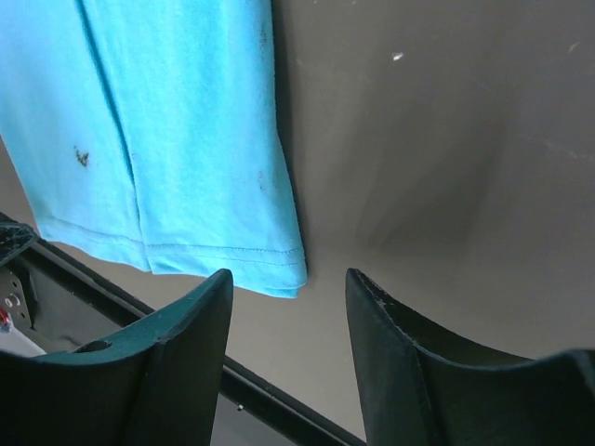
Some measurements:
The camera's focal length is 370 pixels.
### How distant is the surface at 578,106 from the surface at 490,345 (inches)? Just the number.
3.7

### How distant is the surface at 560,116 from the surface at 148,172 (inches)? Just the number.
7.0

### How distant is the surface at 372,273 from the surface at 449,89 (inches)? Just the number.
3.1

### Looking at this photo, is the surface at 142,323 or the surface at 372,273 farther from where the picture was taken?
surface at 372,273

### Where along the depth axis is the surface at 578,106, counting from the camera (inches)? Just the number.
4.1

